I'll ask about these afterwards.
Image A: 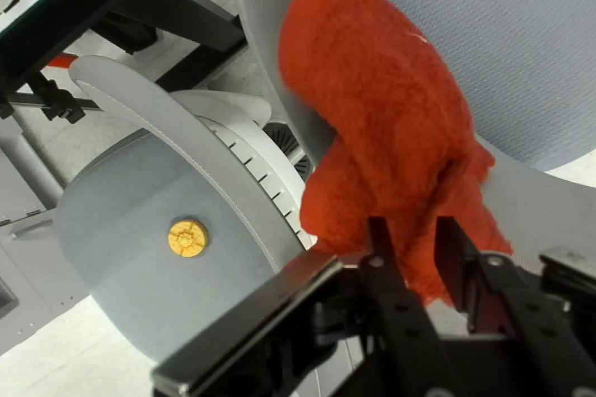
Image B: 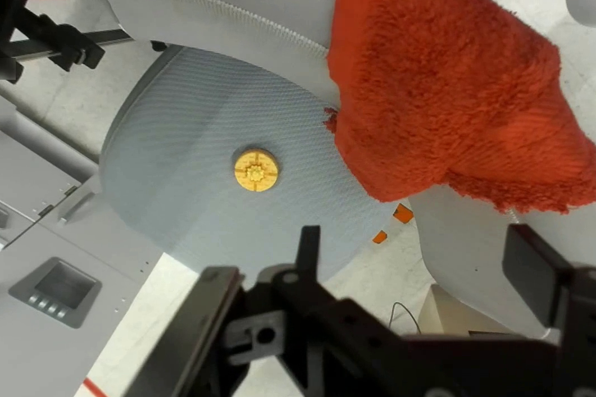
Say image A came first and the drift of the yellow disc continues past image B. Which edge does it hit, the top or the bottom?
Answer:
The top.
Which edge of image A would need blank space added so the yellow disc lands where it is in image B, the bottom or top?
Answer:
Bottom.
